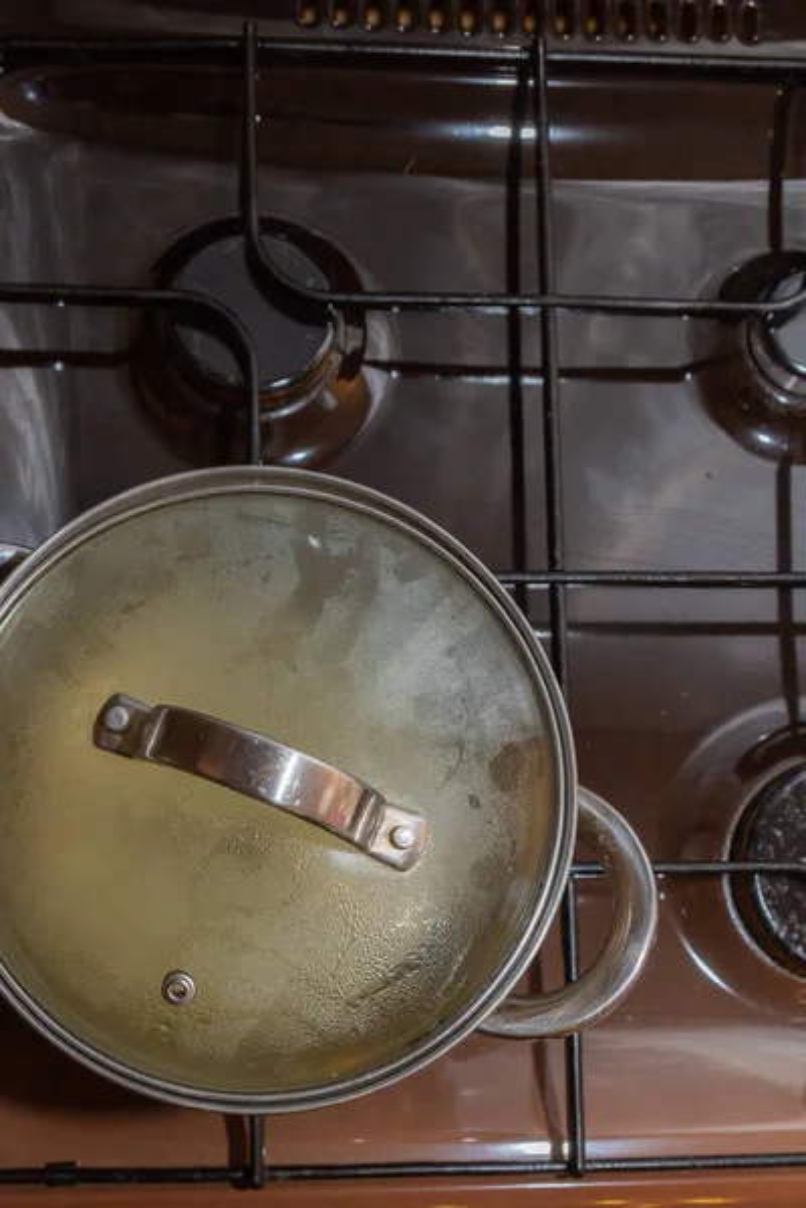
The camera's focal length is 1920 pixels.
[request] the depth at the burner ring at 281,341 (millimetres)? Answer in a sentence.
[reply] The burner ring at 281,341 is at a depth of 752 mm.
[request] What width must the gripper clear to close on the burner ring at 281,341 (millimetres)? Answer in a sentence.
[reply] A gripper closing on the burner ring at 281,341 needs an opening of about 105 mm.
